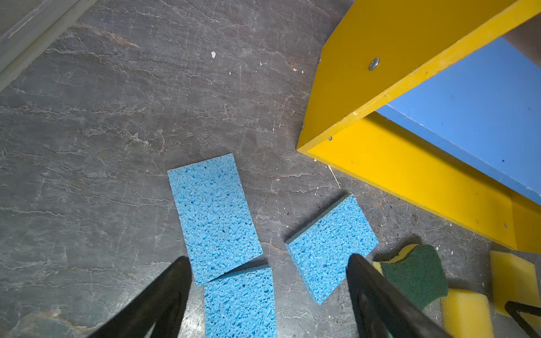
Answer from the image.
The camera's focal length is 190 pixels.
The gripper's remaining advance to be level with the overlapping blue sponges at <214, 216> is 10.2 cm.
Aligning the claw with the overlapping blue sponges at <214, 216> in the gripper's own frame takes 6.3 cm to the left and 6.0 cm down.
